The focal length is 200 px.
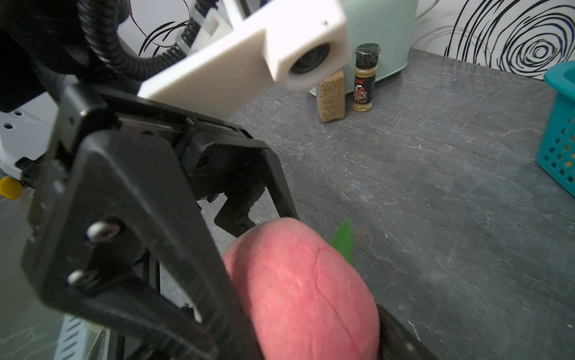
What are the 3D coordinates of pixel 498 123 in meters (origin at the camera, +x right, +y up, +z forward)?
(0.348, 0.083, 0.320)

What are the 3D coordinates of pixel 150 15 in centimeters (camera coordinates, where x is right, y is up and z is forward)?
(-29.9, 34.8, 45.6)

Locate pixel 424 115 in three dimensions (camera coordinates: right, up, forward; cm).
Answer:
(26.4, 10.9, 36.9)

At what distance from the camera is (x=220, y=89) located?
0.090m

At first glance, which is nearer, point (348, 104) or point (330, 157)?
point (330, 157)

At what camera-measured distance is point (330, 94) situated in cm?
37.4

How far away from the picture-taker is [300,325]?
0.201ft

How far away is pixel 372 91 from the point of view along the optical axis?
1.273ft

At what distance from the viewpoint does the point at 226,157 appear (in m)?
0.110

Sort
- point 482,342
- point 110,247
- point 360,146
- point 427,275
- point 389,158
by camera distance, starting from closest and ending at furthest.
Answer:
1. point 110,247
2. point 482,342
3. point 427,275
4. point 389,158
5. point 360,146

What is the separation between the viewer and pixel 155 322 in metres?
0.066

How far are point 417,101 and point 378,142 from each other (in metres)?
0.136

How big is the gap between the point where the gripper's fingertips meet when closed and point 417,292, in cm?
19.1

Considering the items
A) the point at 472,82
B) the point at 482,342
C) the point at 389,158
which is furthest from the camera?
the point at 472,82

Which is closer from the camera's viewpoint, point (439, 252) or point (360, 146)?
point (439, 252)

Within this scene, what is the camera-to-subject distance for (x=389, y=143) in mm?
345

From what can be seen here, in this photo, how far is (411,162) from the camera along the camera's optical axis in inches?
12.25

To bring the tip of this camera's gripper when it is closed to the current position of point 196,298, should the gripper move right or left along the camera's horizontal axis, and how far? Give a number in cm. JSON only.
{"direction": "left", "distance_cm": 2.5}

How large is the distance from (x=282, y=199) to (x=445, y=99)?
433 millimetres

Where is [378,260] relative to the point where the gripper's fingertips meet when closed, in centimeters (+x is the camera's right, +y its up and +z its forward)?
(11.4, -3.9, 14.1)

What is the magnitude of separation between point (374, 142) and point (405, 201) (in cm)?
11.9

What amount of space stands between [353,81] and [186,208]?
43.0 cm

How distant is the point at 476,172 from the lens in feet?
0.908

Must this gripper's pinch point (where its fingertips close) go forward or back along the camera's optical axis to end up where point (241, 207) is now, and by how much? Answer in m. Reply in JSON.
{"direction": "forward", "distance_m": 0.050}

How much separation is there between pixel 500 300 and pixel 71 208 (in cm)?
31.7

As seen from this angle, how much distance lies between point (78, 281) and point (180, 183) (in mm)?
45

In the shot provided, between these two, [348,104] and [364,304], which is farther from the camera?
[348,104]
